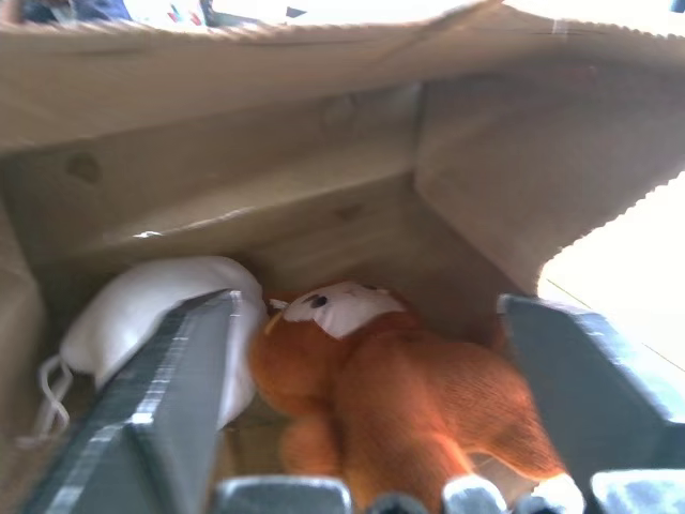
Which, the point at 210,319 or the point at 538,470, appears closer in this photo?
the point at 210,319

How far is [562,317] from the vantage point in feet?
0.275

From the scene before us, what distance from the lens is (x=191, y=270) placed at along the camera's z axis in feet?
0.732

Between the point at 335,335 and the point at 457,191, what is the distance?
115mm

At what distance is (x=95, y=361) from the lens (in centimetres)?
17.2

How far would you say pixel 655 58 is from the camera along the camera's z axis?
10.3cm

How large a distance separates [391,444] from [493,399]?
0.039m

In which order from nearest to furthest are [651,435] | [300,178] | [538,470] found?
[651,435] → [538,470] → [300,178]

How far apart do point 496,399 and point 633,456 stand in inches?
2.97

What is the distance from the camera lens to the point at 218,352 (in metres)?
0.090

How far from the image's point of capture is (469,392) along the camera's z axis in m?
0.147

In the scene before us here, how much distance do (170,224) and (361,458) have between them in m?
0.157

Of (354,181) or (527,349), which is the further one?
(354,181)

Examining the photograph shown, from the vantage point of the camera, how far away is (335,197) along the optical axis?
10.28 inches

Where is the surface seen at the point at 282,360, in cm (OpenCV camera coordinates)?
(-2.3, 4.3, 17.5)

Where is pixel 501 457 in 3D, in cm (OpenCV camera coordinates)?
(5.4, 6.6, 13.8)

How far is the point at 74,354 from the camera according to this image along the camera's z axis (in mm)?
180

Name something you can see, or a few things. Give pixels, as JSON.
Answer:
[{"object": "white plush toy", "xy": [145, 312]}]
